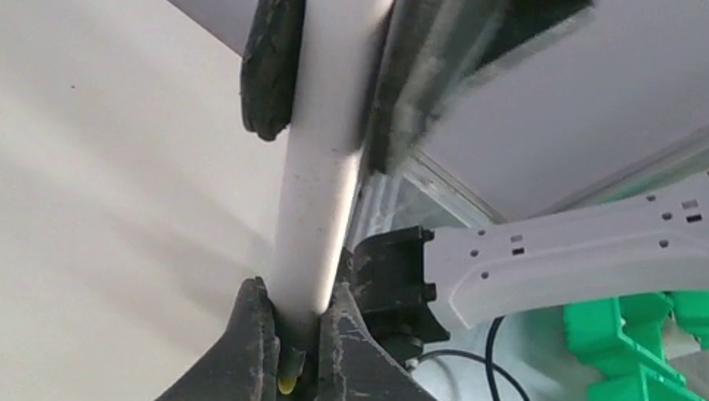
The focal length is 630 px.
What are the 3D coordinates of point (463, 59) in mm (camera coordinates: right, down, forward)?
(17, -23, 105)

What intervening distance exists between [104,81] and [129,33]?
69 mm

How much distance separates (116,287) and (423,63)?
425mm

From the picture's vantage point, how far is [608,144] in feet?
2.438

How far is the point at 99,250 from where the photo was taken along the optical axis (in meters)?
0.463

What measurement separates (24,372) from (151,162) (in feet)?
0.674

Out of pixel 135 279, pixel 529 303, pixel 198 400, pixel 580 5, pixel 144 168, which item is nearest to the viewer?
pixel 198 400

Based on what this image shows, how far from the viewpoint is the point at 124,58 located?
0.561m

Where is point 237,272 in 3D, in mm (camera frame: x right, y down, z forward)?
(-102, 62, 538)

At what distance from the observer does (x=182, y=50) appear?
61.4cm

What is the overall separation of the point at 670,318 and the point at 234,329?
37.20 inches

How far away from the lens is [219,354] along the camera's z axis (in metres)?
0.095

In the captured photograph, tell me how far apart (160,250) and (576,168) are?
1.666 feet

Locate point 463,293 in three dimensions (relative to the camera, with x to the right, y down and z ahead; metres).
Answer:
(0.073, 0.064, 0.437)

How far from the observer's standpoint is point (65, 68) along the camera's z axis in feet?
1.694

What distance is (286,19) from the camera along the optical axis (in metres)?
0.090

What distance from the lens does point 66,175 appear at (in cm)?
47.4

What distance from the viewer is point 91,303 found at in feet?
1.447

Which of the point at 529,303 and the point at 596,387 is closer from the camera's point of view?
the point at 529,303

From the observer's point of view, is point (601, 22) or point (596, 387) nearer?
point (601, 22)

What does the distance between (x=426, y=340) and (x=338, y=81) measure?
0.403 meters

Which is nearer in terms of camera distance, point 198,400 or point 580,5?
point 198,400

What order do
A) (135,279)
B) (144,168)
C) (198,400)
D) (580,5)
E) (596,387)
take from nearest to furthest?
(198,400), (580,5), (135,279), (144,168), (596,387)
